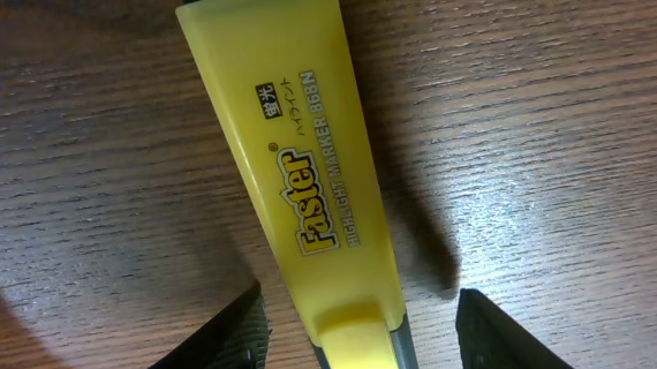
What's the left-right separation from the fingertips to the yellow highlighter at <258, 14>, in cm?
1.7 centimetres to the left.

